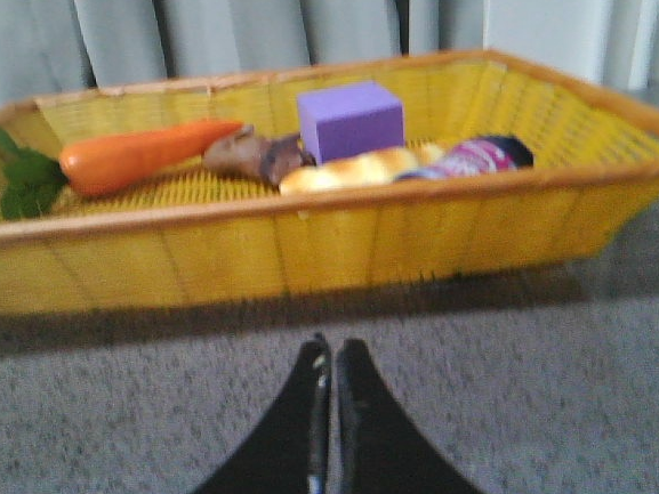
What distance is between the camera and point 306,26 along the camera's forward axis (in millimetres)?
613

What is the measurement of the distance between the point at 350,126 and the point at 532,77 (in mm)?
128

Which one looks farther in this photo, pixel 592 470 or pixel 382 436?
pixel 592 470

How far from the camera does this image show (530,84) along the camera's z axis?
372 millimetres

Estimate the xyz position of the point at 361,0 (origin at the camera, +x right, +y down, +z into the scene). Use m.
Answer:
(0.034, -0.262, 0.588)

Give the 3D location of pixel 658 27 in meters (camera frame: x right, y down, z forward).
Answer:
(0.351, -0.234, 0.594)

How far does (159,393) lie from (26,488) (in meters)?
0.054

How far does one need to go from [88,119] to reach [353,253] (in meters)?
0.317

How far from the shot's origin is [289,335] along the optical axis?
0.255 metres

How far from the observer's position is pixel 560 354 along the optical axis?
232mm

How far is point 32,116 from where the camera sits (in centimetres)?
44.2

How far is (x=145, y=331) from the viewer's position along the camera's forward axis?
0.266m

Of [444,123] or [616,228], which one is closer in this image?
[616,228]

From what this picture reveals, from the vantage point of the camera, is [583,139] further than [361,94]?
No

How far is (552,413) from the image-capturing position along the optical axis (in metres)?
0.205

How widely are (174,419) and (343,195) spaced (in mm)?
107

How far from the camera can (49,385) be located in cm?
23.8

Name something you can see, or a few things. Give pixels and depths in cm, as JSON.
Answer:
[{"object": "dark packet", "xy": [480, 155], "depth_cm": 28.7}, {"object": "bread-like roll", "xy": [348, 171], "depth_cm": 32.0}, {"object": "yellow basket", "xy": [304, 241], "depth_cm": 23.2}]
